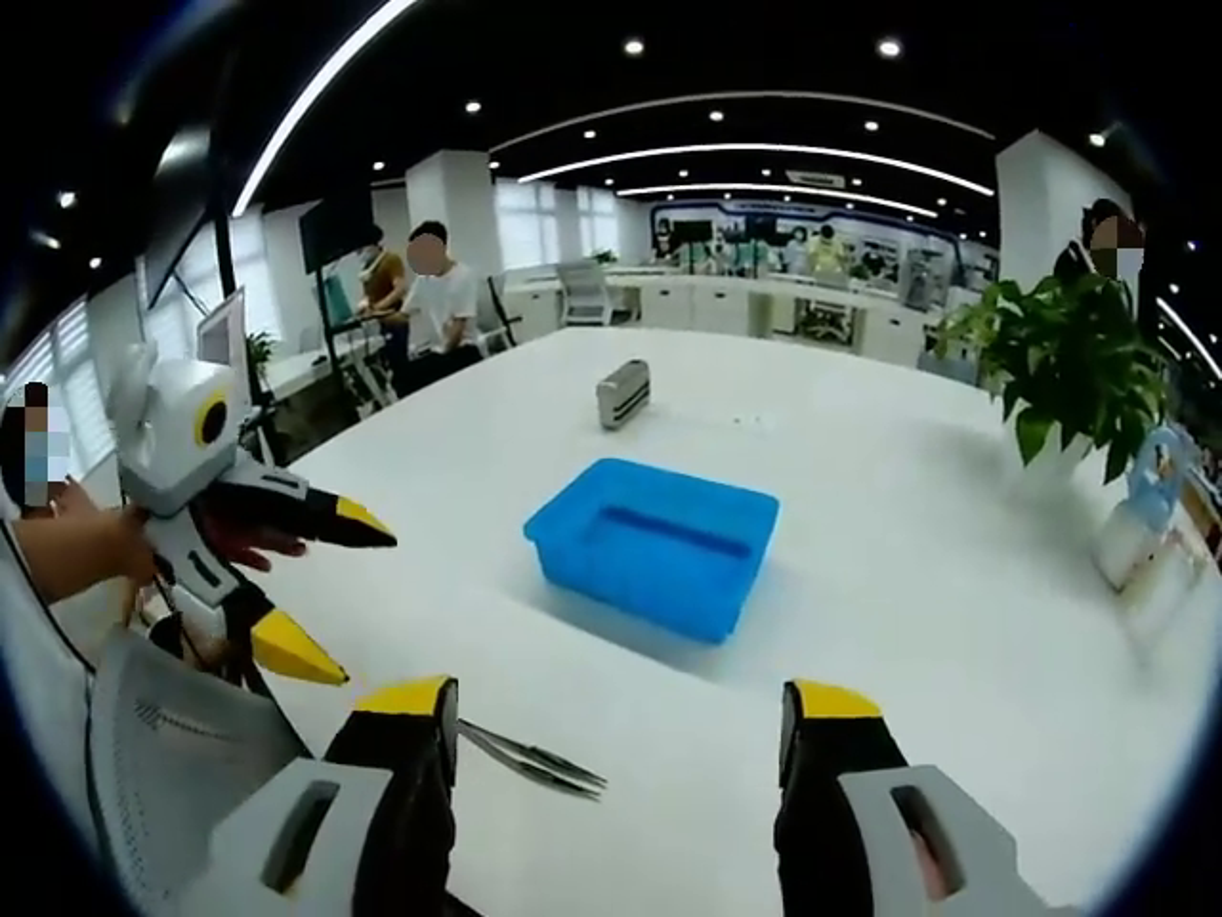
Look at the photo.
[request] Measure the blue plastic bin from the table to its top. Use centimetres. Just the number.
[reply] 5.3
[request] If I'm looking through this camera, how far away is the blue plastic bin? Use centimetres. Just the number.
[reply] 33.2
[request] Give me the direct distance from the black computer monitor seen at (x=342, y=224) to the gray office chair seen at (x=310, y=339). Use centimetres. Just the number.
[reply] 202.7
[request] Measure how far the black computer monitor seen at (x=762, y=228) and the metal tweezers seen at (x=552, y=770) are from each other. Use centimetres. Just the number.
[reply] 506.4
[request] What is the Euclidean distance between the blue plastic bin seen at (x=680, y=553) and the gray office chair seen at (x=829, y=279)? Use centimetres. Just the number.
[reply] 429.3
